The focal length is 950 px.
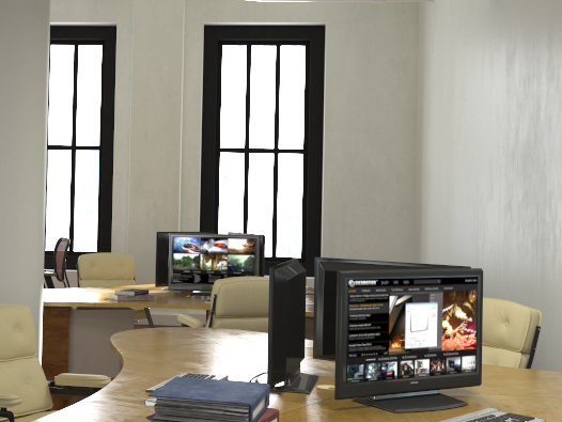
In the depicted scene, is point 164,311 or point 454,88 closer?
point 454,88

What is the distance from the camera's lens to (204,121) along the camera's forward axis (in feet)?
41.3

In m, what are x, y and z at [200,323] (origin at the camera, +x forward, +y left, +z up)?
(7.15, 0.61, -0.84)

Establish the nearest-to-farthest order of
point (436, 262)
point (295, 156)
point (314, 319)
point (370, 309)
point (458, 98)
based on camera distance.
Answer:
point (370, 309)
point (314, 319)
point (458, 98)
point (436, 262)
point (295, 156)

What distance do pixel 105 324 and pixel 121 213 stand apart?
15.1 ft

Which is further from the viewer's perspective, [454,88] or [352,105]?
[352,105]

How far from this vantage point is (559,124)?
677 centimetres

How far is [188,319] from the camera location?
23.7 ft

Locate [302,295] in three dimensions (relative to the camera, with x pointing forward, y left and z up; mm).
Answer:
(4556, -95, -398)

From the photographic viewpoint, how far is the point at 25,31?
19.0 ft

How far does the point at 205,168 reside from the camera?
495 inches

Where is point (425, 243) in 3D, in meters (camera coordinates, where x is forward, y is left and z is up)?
(11.68, -1.69, -0.38)

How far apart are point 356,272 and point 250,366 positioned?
3.77ft

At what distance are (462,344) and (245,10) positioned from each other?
8877 mm

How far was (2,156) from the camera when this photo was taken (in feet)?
18.8

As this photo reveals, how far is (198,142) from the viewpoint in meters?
12.4

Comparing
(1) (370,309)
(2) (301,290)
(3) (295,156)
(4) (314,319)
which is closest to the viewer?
(1) (370,309)

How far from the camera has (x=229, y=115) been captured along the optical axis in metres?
19.9

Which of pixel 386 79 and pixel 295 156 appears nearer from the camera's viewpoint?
pixel 386 79

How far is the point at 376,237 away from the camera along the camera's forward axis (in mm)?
12461

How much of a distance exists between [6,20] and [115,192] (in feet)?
22.0

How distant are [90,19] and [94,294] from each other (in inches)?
210

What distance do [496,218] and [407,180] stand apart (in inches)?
161
